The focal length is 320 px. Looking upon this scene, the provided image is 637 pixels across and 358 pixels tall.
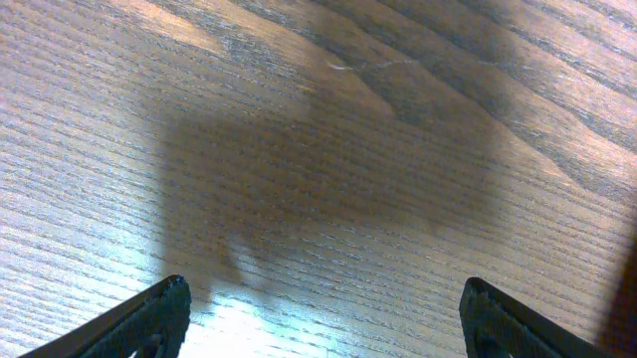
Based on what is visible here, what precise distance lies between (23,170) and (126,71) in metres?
0.046

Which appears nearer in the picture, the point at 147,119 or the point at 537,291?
the point at 147,119

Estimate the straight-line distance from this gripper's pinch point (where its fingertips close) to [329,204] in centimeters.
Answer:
3.1

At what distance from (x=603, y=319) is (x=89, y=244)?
0.644 feet

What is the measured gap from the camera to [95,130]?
0.340 ft

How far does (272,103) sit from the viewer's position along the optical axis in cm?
10.8

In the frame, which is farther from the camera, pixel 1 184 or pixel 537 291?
pixel 537 291

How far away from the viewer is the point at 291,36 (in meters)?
0.106

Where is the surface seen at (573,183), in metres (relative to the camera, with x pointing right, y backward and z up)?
(0.096, -0.121, -0.002)

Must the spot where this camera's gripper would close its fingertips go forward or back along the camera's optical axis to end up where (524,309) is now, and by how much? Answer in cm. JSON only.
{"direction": "back", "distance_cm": 2.4}

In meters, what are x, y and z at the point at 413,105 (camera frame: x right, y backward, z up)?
(0.032, -0.112, 0.026)

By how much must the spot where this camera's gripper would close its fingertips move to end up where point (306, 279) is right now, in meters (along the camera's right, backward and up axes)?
(-0.004, -0.021, -0.002)

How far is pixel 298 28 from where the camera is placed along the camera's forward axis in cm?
10.6

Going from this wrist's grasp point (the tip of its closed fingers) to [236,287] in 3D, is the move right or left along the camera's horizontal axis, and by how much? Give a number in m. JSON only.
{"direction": "left", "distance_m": 0.029}

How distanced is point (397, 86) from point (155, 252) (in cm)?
10.0

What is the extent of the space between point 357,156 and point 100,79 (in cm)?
8.7

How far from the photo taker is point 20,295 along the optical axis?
0.351ft

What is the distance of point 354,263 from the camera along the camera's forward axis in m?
0.117

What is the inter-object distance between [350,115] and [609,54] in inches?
3.88

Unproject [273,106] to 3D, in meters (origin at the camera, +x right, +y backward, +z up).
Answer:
(-0.016, -0.108, 0.024)

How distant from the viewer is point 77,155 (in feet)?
0.341

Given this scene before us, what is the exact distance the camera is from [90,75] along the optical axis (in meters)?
0.102

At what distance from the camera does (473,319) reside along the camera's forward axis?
0.287ft
